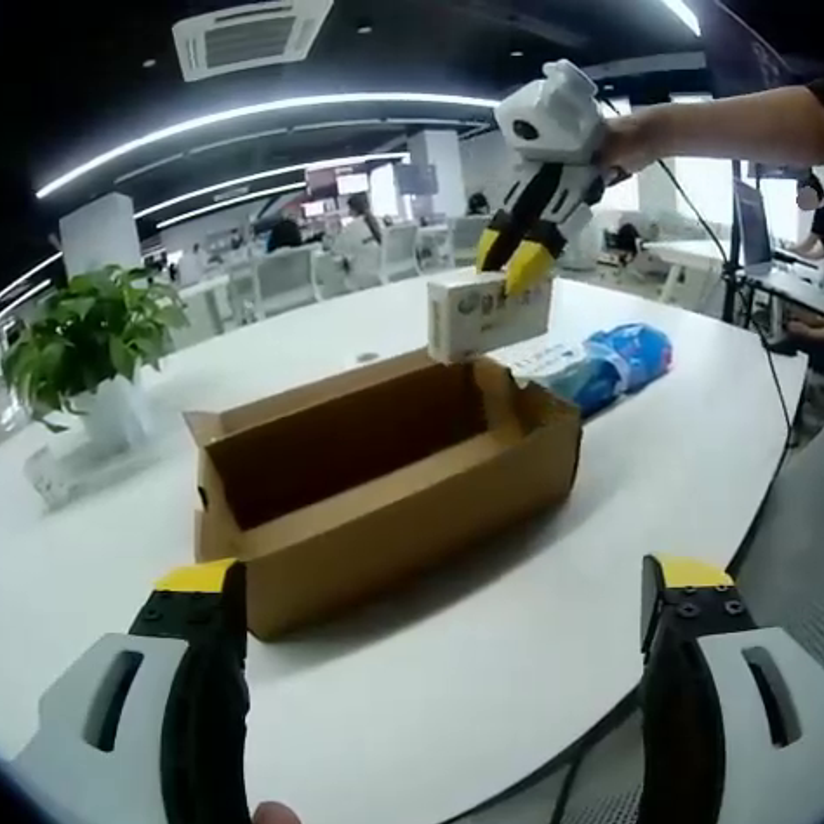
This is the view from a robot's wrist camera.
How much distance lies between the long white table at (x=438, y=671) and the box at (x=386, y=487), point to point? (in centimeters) approx. 18.9cm
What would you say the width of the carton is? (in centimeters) approx. 6.2cm
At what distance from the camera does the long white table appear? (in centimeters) approx. 18.8cm
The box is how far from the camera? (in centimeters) approx. 34.8cm
